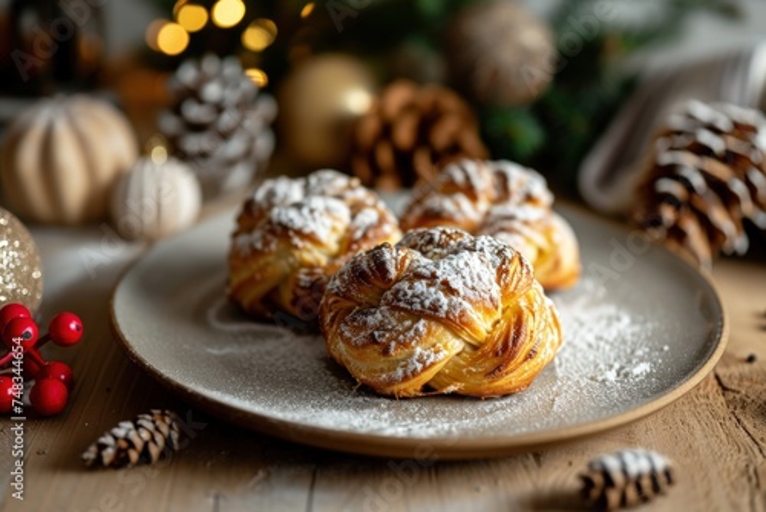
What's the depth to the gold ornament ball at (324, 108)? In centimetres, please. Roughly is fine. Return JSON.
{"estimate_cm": 83}

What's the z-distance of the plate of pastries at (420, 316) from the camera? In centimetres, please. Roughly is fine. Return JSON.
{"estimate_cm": 56}

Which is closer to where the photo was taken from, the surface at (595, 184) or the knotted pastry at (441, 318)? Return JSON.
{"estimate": "knotted pastry at (441, 318)"}

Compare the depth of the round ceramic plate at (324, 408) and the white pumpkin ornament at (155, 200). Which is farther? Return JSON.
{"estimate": "white pumpkin ornament"}

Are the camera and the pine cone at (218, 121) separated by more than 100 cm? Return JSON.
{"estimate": false}

